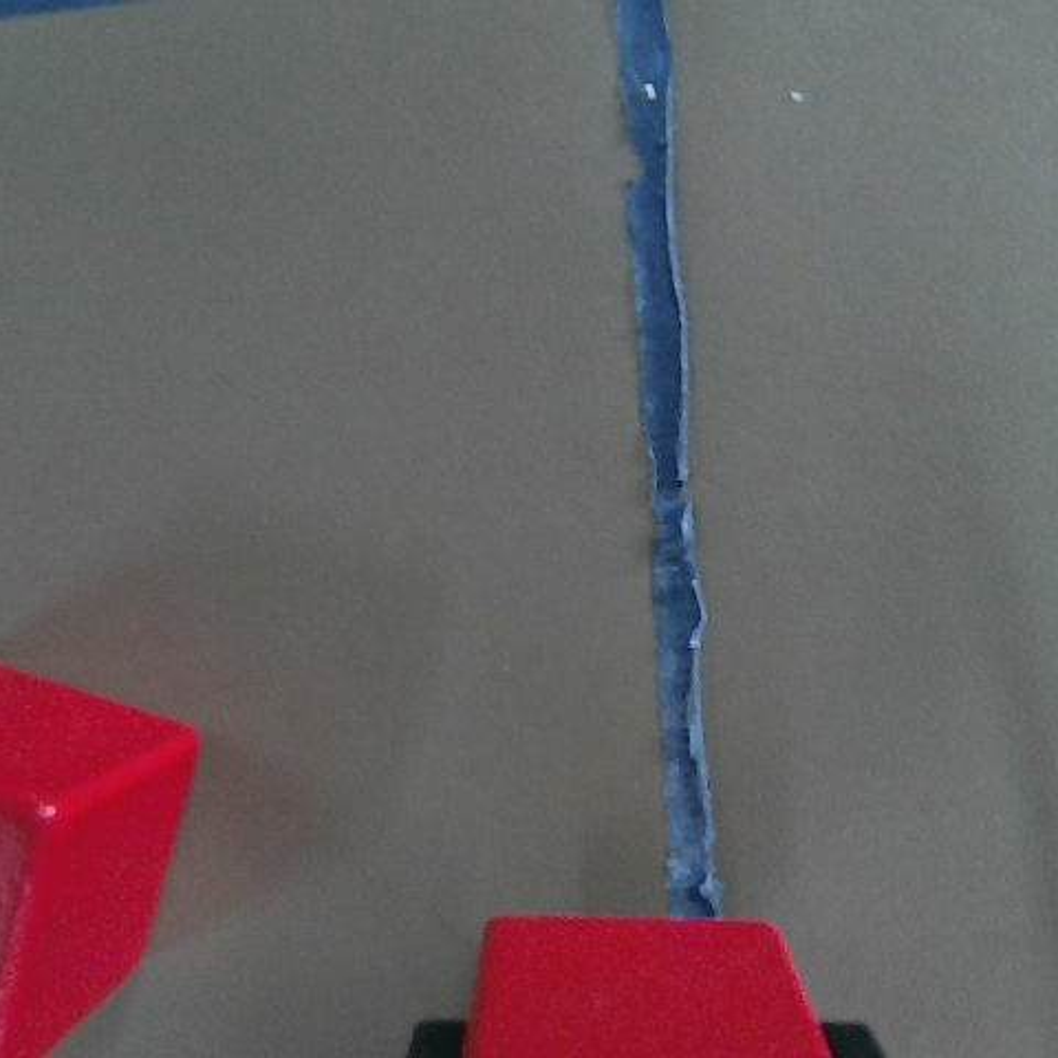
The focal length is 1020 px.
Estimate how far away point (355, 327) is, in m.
0.190
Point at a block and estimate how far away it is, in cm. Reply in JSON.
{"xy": [569, 986], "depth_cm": 13.9}
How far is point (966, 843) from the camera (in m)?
0.184
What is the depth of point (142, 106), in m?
0.193
